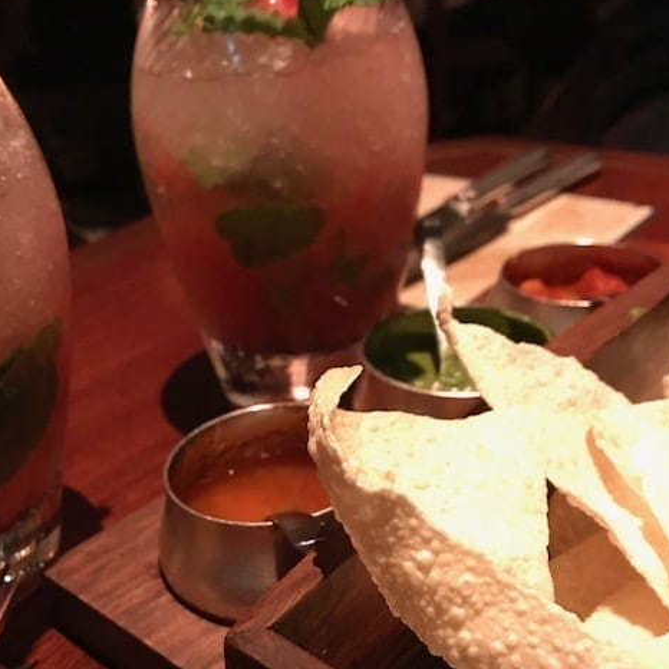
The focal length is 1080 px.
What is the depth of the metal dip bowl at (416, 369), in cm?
32.6
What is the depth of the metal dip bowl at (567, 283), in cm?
38.8
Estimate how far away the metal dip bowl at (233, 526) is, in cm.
24.6
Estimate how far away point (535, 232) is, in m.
0.452
